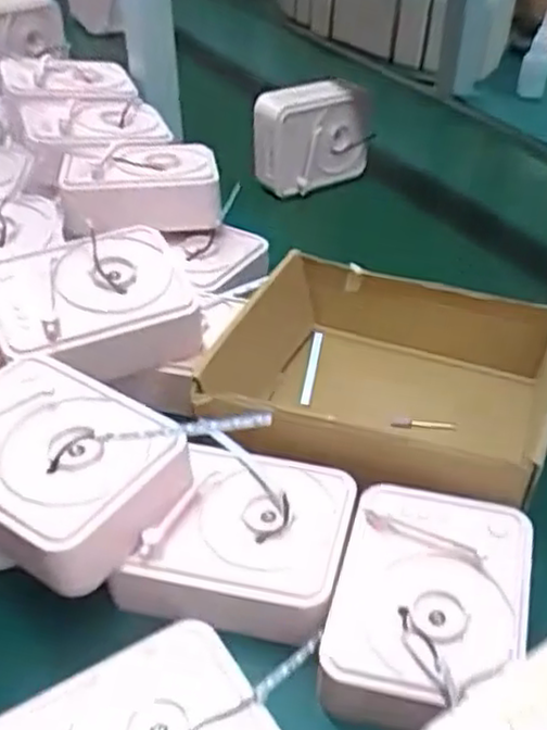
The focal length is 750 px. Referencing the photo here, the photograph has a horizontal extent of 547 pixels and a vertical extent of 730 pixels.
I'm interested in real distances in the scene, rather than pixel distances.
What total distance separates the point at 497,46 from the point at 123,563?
1065 millimetres

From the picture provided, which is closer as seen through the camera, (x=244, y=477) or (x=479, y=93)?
(x=244, y=477)

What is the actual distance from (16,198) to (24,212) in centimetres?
1.4

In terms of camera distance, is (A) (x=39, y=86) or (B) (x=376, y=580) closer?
(B) (x=376, y=580)

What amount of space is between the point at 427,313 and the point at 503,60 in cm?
83.2

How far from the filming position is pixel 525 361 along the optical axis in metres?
0.550

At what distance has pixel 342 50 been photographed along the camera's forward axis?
1.243m

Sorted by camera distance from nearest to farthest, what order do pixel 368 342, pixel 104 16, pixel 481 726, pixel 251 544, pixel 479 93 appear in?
1. pixel 481 726
2. pixel 251 544
3. pixel 368 342
4. pixel 479 93
5. pixel 104 16

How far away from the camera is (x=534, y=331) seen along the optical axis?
1.746 feet

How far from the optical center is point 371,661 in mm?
341

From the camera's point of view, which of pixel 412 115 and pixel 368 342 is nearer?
pixel 368 342

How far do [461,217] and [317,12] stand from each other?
601mm

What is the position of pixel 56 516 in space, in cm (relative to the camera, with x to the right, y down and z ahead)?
(-10.2, 7.4, 36.2)

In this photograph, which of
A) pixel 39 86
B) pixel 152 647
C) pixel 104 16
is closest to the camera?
pixel 152 647

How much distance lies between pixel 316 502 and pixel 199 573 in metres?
0.077

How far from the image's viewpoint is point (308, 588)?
37.3 cm

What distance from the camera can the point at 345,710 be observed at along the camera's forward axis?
14.11 inches

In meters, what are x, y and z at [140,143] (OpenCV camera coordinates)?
(-0.113, -0.187, 0.688)

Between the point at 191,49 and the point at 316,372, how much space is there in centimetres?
78.7

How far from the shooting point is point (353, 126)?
82.5 cm

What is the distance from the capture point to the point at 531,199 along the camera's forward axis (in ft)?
3.061

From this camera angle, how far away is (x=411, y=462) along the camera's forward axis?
1.388ft

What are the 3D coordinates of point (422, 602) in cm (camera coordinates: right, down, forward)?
(7.5, 12.0, 36.4)
